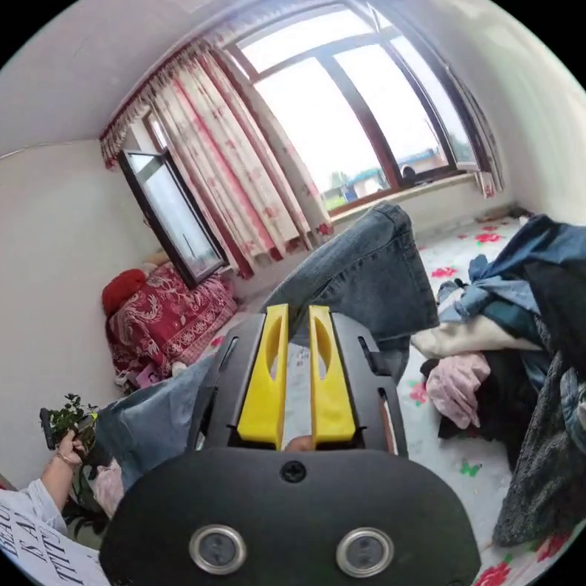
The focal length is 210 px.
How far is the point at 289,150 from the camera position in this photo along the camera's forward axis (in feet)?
4.70

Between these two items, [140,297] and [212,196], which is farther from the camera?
[212,196]

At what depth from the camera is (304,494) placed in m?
0.04

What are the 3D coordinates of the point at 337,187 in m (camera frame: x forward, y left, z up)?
(1.716, -0.398, 0.939)

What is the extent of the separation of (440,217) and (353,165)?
865mm

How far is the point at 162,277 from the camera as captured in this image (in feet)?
4.77

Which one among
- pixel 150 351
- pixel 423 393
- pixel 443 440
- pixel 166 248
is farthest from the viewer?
pixel 166 248

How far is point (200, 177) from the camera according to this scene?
5.180 feet

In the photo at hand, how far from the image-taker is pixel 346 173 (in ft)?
5.43

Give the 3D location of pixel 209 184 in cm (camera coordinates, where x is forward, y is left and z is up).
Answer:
(161.7, 71.4, 96.2)

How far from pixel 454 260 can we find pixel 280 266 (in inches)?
53.41

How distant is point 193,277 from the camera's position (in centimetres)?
163.0

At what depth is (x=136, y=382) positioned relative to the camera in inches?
43.07

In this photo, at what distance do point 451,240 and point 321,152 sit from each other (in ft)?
4.19

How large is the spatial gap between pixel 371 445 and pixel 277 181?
5.764 ft

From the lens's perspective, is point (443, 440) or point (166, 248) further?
point (166, 248)

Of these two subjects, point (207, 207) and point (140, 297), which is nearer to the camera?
point (140, 297)

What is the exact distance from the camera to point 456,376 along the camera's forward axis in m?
0.36

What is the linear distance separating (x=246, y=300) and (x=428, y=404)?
5.744 feet

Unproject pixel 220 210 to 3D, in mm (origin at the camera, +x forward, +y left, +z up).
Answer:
(1685, 626, 728)

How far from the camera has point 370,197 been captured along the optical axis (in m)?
1.67

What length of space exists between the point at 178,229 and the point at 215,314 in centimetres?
85.0

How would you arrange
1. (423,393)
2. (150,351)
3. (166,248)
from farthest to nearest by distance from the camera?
1. (166,248)
2. (150,351)
3. (423,393)
